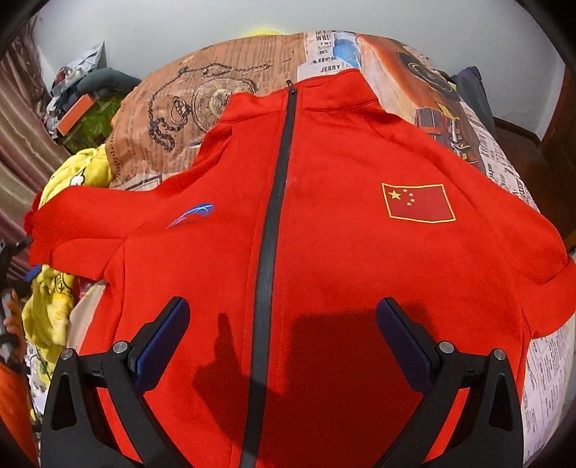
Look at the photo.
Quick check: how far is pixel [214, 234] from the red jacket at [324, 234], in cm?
about 8.9 cm
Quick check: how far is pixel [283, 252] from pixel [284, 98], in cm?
about 21.1 cm
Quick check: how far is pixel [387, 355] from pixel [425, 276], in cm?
about 5.4 cm
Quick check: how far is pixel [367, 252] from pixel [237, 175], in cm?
about 14.2 cm
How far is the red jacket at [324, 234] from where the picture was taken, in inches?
about 5.6 in
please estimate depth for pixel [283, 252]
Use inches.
about 5.7 in
